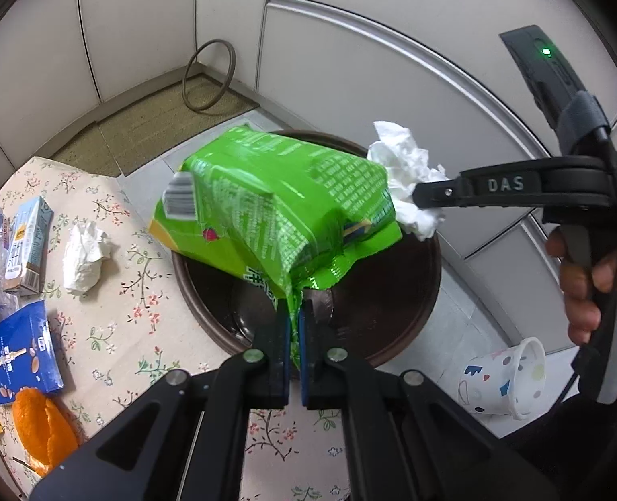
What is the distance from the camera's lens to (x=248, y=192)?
0.10 m

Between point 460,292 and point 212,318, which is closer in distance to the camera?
point 212,318

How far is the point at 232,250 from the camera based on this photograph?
0.13m

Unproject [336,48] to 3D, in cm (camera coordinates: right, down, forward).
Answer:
(6.4, -40.8, 37.4)

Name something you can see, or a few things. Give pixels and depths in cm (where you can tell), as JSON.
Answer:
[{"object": "round dark-brown bin", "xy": [405, 326], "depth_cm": 20.0}, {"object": "orange peel", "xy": [44, 434]}, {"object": "floral-cloth table", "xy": [116, 314], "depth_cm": 16.4}, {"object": "blue box", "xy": [19, 358]}, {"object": "green snack bag", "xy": [273, 210], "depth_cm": 9.7}, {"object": "spotted paper cup", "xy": [502, 378]}]

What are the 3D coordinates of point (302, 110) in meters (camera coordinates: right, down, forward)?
(-0.012, -0.359, 0.563)

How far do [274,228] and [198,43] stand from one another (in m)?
0.98

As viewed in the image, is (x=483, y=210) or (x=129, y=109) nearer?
(x=483, y=210)

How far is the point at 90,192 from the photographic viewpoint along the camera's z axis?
0.672 ft

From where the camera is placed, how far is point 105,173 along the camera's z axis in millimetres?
490

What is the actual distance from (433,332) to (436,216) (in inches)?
17.75

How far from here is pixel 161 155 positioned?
1.818 feet

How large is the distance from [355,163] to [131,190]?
0.60 metres

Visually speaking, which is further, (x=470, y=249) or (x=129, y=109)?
(x=129, y=109)

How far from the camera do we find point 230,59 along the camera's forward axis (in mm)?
526

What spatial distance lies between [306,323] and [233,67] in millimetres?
737

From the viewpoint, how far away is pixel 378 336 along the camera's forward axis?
213 mm

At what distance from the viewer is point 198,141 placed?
1.966 ft
